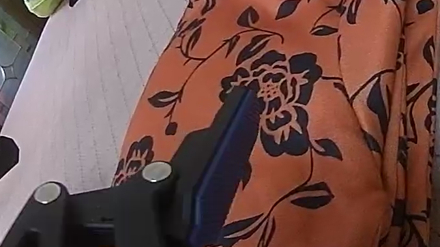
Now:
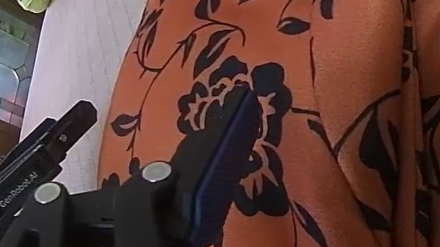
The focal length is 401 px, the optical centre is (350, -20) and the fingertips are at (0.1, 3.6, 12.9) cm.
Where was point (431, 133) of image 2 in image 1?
[412, 105]
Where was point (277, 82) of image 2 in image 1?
[310, 63]
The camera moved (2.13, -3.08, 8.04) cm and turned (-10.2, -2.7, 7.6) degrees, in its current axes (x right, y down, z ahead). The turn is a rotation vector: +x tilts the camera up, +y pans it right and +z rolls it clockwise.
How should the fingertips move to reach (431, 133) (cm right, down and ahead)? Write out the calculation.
Same point in image 1: (412, 105)
Lens distortion: significant, but it mostly cancels in the depth
Without the rotation = (412, 105) rotated by (10.2, 2.7, -7.6) degrees = (440, 21)
Disparity in y = 21 - 133 = -112 px
Pixels from centre = 21 - (-20) = 41 px
Depth = (focal length * move down - pixels from centre * move ahead) / disparity = (401 * (-3.08) - 41 * 8.04) / (-112) = (-1235.08 - 329.64) / (-112) = -1564.72 / (-112) = 14.0 cm
Right of the camera: about 3.0 cm
Down from the camera: about 5.7 cm
Offset = (right, down, depth) - fingertips = (3.0, 5.7, 14.0) - (0.1, 3.6, 12.9) = (2.9, 2.1, 1.1) cm
Between the fingers? no
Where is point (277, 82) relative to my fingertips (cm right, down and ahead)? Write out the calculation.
Same point in image 1: (310, 63)
Lens distortion: small
Without the rotation = (310, 63) rotated by (10.2, 2.7, -7.6) degrees = (336, -6)
Disparity in y = -6 - 82 = -88 px
Pixels from centre = -6 - (-20) = 14 px
Depth = (focal length * move down - pixels from centre * move ahead) / disparity = (401 * (-3.08) - 14 * 8.04) / (-88) = (-1235.08 - 112.56) / (-88) = -1347.64 / (-88) = 15.3 cm
Right of the camera: about -2.9 cm
Down from the camera: about 4.0 cm
Offset = (right, down, depth) - fingertips = (-2.9, 4.0, 15.3) - (0.1, 3.6, 12.9) = (-3.0, 0.4, 2.4) cm
Between the fingers? no
